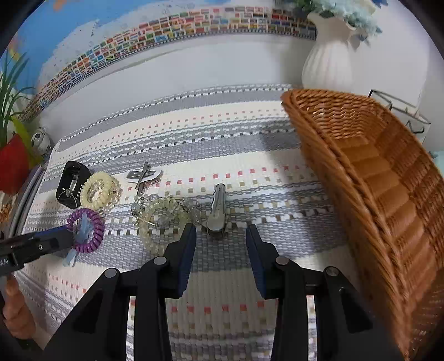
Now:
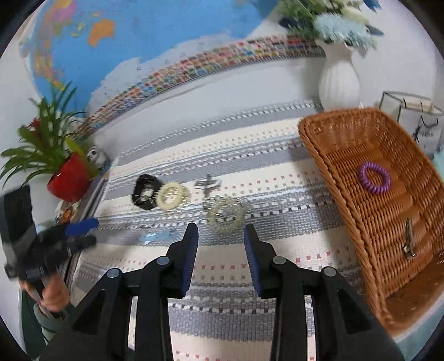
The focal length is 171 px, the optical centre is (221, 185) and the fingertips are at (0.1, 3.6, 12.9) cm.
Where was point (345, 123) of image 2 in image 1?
[339, 107]
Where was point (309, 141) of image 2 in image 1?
[300, 117]
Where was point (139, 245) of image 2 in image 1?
[62, 257]
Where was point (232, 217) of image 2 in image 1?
[172, 229]
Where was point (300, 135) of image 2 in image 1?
[286, 109]
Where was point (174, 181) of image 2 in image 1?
[106, 171]
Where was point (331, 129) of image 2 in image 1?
[323, 110]
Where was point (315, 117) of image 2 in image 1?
[304, 91]
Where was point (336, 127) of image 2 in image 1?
[328, 109]
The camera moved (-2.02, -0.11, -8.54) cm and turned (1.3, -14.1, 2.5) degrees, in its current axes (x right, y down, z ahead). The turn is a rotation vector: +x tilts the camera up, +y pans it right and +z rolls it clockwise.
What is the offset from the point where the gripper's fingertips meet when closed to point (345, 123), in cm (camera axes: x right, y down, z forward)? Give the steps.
Same point in image 1: (339, 107)
Lens distortion: noticeable, but triangulation still works here
Corrected for the turn = (339, 107) rotated by (-1.3, 14.1, -2.5) degrees = (409, 86)
Disparity in x = 409 − 345 = 64 px
Pixels from centre = 409 − 221 = 188 px
Depth = (focal length × move right − pixels from centre × move ahead) / disparity = (171 × (-2.02) − 188 × (-8.54)) / 64 = (-345.42 − (-1605.52)) / 64 = 1260.1 / 64 = 19.7 cm
Right of the camera ≈ 19.0 cm
Down from the camera ≈ -9.4 cm
Offset = (right, down, depth) − fingertips = (19.0, -9.4, 19.7) − (0.1, 3.6, 12.9) = (18.9, -13.0, 6.8) cm
Between the fingers? no
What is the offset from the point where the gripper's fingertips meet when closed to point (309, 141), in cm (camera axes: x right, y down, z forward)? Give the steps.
Same point in image 1: (300, 117)
Lens distortion: noticeable, but triangulation still works here
Corrected for the turn = (300, 117) rotated by (-1.3, 14.1, -2.5) degrees = (354, 106)
Disparity in x = 354 − 309 = 45 px
Pixels from centre = 354 − 221 = 133 px
Depth = (focal length × move right − pixels from centre × move ahead) / disparity = (171 × (-2.02) − 133 × (-8.54)) / 45 = (-345.42 − (-1135.82)) / 45 = 790.4 / 45 = 17.6 cm
Right of the camera ≈ 10.2 cm
Down from the camera ≈ -5.1 cm
Offset = (right, down, depth) − fingertips = (10.2, -5.1, 17.6) − (0.1, 3.6, 12.9) = (10.1, -8.7, 4.7) cm
Between the fingers? no
